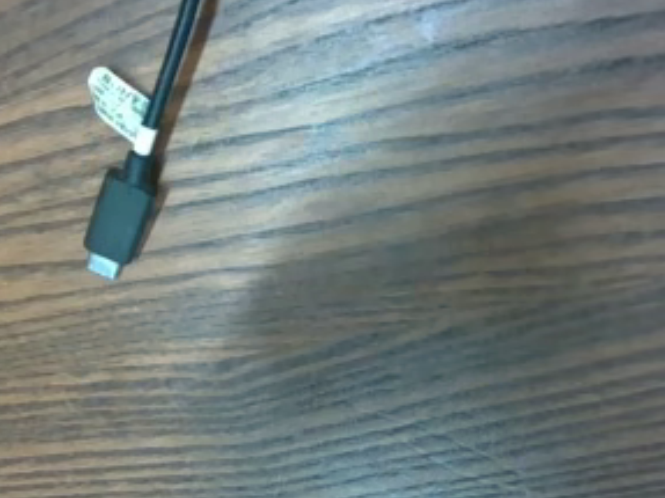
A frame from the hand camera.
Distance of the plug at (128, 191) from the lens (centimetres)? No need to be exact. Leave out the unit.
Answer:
17
